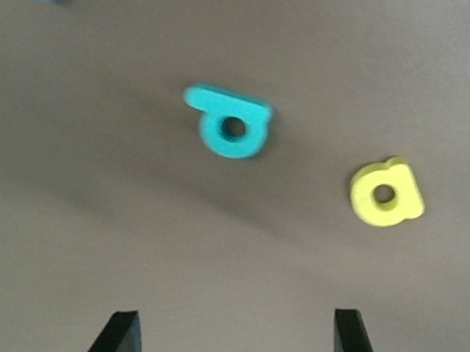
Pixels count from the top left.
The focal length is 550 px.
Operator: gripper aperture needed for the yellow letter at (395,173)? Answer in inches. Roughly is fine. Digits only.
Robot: 1
